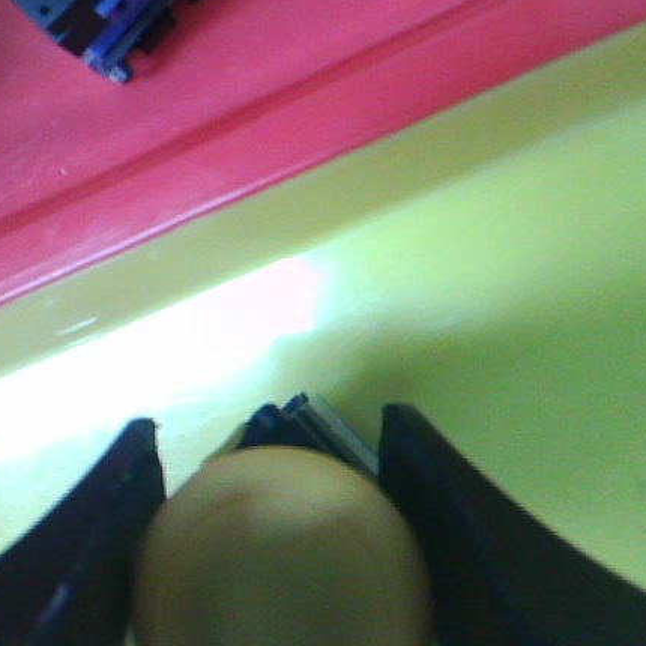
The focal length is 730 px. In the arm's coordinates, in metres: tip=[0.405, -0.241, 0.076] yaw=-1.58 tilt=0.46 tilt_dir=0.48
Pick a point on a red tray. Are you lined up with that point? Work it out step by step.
Red tray: pixel (331, 36)
Where the gripper would land: (277, 469)
Offset right in the image ≈ 0.004 m
Offset up in the image ≈ 0.088 m
Image right, in the arm's axes = (cos(yaw), sin(yaw)) = (cos(-1.58), sin(-1.58)) = (-0.009, -1.000)
Image up, in the arm's axes = (-sin(yaw), cos(yaw)) = (1.000, -0.009)
Move = offset right × image right + offset up × image up = 0.004 × (-0.009, -1.000) + 0.088 × (1.000, -0.009) = (0.088, -0.005) m
New position = tip + move = (0.405, -0.241) + (0.088, -0.005) = (0.493, -0.246) m
Length of the move = √(0.088² + (-0.005)²) = 0.088 m
Lined up (within 0.02 m)? 0.088 ≥ 0.02, so no
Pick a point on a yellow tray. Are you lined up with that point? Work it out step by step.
Yellow tray: pixel (525, 266)
Where the gripper would land: (277, 469)
Offset right in the image ≈ 0.046 m
Offset up in the image ≈ 0.032 m
Image right, in the arm's axes = (cos(yaw), sin(yaw)) = (cos(-1.58), sin(-1.58)) = (-0.009, -1.000)
Image up, in the arm's axes = (-sin(yaw), cos(yaw)) = (1.000, -0.009)
Move = offset right × image right + offset up × image up = 0.046 × (-0.009, -1.000) + 0.032 × (1.000, -0.009) = (0.032, -0.046) m
New position = tip + move = (0.405, -0.241) + (0.032, -0.046) = (0.437, -0.287) m
Length of the move = √(0.032² + (-0.046)²) = 0.056 m
Lined up (within 0.02 m)? 0.056 ≥ 0.02, so no
